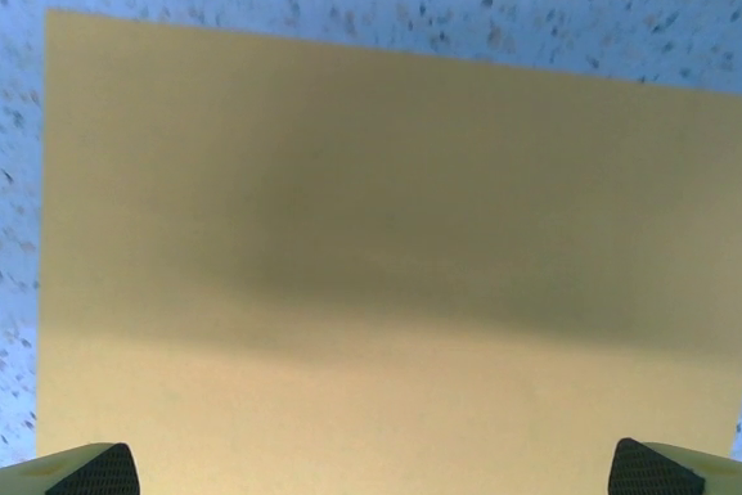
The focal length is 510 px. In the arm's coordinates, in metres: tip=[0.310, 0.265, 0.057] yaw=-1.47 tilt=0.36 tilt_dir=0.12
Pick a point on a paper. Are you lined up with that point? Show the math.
Paper: pixel (372, 296)
Spot straight below the gripper: (375, 389)
Gap right in the picture ≈ 0.000 m
Gap up in the picture ≈ 0.025 m
Picture right, in the arm's axes = (cos(yaw), sin(yaw)) = (cos(-1.47), sin(-1.47)) = (0.101, -0.995)
Picture up, in the arm's axes = (-sin(yaw), cos(yaw)) = (0.995, 0.101)
Move = gap right · picture right + gap up · picture up = 0.000 · (0.101, -0.995) + 0.025 · (0.995, 0.101) = (0.025, 0.003) m
New position = tip + move = (0.310, 0.265) + (0.025, 0.003) = (0.335, 0.268) m
Distance to move = √(0.025² + 0.003²) = 0.025 m
Lined up (within 0.02 m)? 0.025 ≥ 0.02, so no
